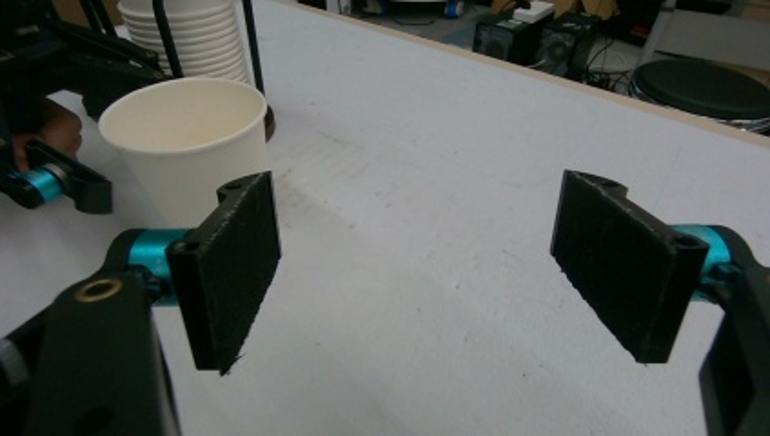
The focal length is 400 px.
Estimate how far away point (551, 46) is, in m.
1.63
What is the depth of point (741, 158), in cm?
33.1
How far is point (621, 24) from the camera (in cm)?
222.4
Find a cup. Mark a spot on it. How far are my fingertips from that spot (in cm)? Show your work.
Where the fingertips would meet: at (415, 240), depth ≈ 11.2 cm
Cup: at (186, 137), depth ≈ 22.2 cm
Forward = object depth − fingertip depth = 22.2 − 11.2 = 11.0 cm
Right of the fingertips ≈ -12.1 cm
Down from the fingertips ≈ -5.2 cm
Total distance = √(forward² + right² + down²) = √(11.0² + (-12.1)² + (-5.2)²) = 17.2 cm
